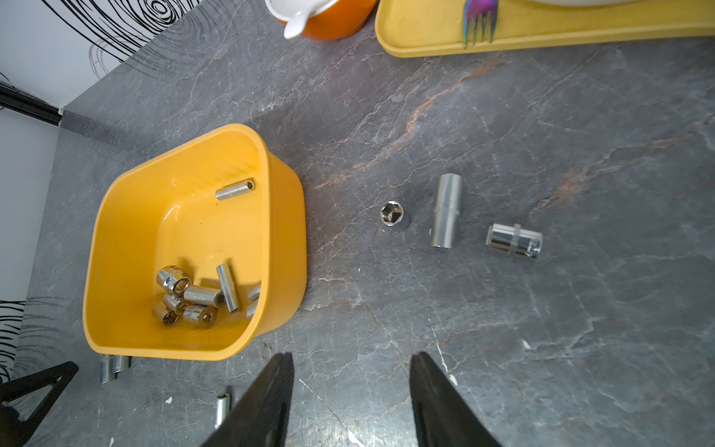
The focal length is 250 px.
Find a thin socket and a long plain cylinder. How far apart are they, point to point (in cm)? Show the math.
Thin socket: at (448, 199), depth ≈ 16.9 cm
Long plain cylinder: at (227, 281), depth ≈ 24.7 cm
Gap in the image plane ≈ 20.0 cm
Depth gap = 24.7 − 16.9 = 7.8 cm
Total distance = √(gap in the image plane² + depth gap²) = √(20.0² + 7.8²) = 21.5 cm
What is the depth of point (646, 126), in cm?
14.3
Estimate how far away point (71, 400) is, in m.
0.36
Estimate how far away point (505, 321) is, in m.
0.16
